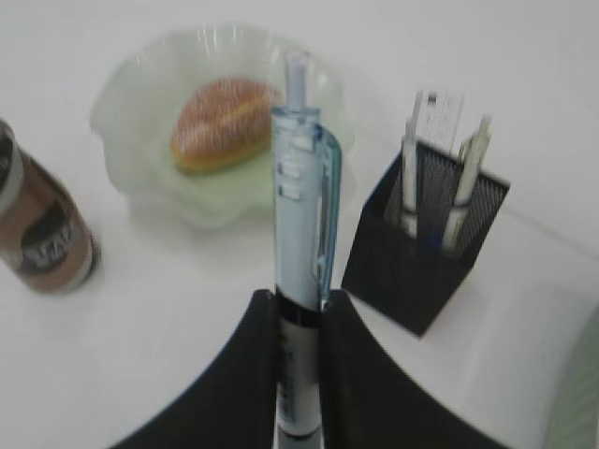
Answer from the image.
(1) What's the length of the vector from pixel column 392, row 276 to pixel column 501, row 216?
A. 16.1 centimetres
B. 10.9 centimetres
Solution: A. 16.1 centimetres
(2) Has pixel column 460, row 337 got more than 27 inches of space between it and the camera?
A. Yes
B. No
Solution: B. No
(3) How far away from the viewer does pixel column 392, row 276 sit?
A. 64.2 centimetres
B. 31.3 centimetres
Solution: B. 31.3 centimetres
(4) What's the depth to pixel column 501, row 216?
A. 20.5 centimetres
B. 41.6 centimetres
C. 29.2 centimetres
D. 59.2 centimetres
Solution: B. 41.6 centimetres
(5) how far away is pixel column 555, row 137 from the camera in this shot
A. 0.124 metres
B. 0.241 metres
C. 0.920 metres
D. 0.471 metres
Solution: D. 0.471 metres
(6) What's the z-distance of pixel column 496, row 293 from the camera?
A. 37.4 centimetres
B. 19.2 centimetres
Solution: A. 37.4 centimetres
